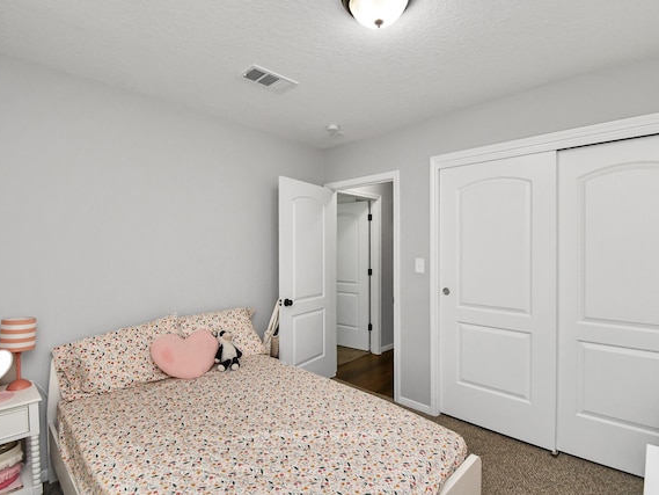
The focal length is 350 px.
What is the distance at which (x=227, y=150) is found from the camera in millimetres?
2945

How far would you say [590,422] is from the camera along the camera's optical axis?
2.25 m

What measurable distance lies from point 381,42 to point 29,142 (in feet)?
6.80

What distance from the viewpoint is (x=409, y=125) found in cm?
302

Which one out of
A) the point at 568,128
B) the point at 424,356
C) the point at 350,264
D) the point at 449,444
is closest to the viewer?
the point at 449,444

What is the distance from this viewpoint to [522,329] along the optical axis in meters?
2.49

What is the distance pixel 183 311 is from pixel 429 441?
6.39 ft

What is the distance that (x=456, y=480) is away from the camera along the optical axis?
1437mm

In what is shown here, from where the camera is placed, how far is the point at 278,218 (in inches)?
125

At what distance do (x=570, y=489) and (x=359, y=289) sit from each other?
2985mm

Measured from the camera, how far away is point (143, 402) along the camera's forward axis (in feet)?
6.16

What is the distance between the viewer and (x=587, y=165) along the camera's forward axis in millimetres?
2239

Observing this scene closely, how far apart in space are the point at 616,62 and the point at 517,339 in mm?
1826

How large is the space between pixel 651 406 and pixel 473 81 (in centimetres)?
222

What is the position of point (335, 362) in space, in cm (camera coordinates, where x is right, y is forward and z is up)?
(6, 372, -122)

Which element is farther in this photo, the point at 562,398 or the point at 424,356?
the point at 424,356

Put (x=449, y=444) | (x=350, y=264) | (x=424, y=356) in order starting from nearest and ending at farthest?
(x=449, y=444) → (x=424, y=356) → (x=350, y=264)

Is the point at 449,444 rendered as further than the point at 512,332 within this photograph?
No

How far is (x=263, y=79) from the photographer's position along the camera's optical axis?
2.22 meters

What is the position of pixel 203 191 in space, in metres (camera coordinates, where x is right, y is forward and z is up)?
(-1.01, 2.78, 0.44)

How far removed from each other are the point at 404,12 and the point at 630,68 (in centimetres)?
149

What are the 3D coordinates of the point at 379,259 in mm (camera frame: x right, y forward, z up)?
(656, 4625, -153)
